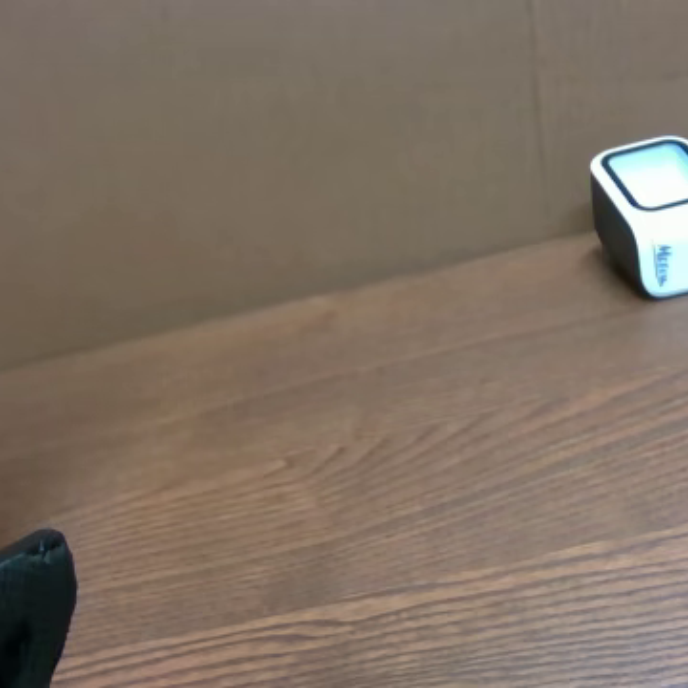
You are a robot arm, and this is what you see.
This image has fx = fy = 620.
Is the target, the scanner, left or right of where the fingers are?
right

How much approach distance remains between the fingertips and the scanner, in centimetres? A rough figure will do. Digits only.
38

